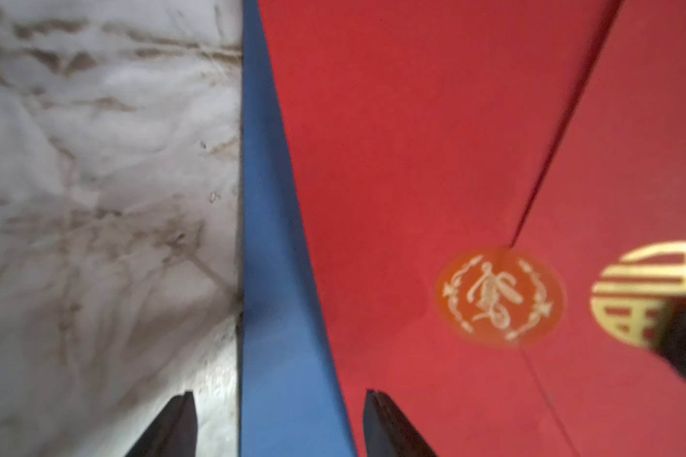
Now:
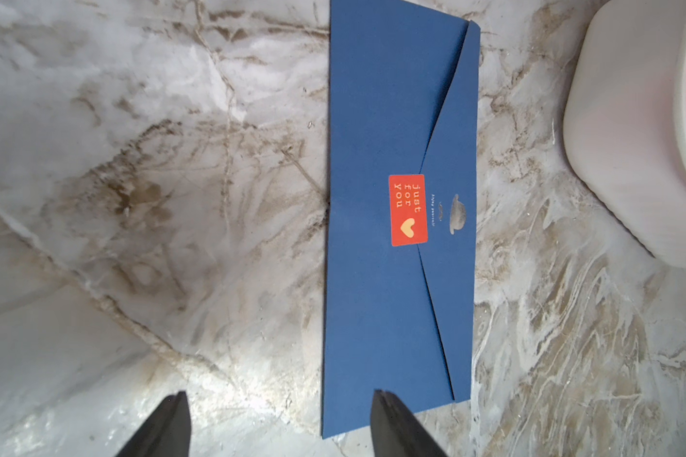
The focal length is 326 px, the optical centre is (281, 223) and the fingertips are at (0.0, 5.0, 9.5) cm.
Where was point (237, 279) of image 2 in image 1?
[98, 446]
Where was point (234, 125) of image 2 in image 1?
[79, 216]
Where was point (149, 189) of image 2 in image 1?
out of view
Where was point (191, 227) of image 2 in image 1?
[4, 393]
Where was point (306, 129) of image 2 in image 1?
[206, 204]
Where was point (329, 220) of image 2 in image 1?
[245, 327]
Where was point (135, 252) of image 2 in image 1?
out of view
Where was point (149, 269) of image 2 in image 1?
out of view
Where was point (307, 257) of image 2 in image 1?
[212, 384]
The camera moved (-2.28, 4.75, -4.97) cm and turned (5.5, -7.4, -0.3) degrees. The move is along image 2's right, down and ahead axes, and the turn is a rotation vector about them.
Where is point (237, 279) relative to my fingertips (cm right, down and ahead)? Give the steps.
Same point in image 1: (98, 446)
Lens distortion: small
Without the rotation = (98, 446) rotated by (-5.5, 7.4, 0.3) degrees = (138, 478)
Parallax in y = 478 - 279 = 199 px
Pixels from centre = 478 - 223 = 255 px
Depth = (focal length * move down - pixels from centre * move ahead) / parallax = (326 * 4.75 - 255 * (-4.97)) / 199 = (1548.5 - (-1267.35)) / 199 = 2815.85 / 199 = 14.2 cm
Right of the camera = (x - centre x) * depth / focal length = (237 - 281) * 14.2 / 326 = -1.9 cm
Down from the camera = (y - centre y) * depth / focal length = (279 - 223) * 14.2 / 326 = 2.4 cm
Offset = (right, down, depth) - fingertips = (-1.9, 2.4, 14.2) - (0.0, 5.0, 9.5) = (-1.9, -2.6, 4.7) cm
Is that point where the fingertips would close? no
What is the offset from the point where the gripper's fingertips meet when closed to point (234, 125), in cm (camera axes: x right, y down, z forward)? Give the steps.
Same point in image 1: (79, 216)
Lens distortion: small
Without the rotation = (79, 216) rotated by (-5.5, 7.4, 0.3) degrees = (133, 246)
Parallax in y = 246 - 125 = 121 px
Pixels from centre = 246 - 223 = 23 px
Depth = (focal length * move down - pixels from centre * move ahead) / parallax = (326 * 4.75 - 23 * (-4.97)) / 121 = (1548.5 - (-114.31)) / 121 = 1662.81 / 121 = 13.7 cm
Right of the camera: about -2.0 cm
Down from the camera: about -3.8 cm
Offset = (right, down, depth) - fingertips = (-2.0, -3.8, 13.7) - (0.0, 5.0, 9.5) = (-2.0, -8.8, 4.2) cm
Is that point where the fingertips would close? no
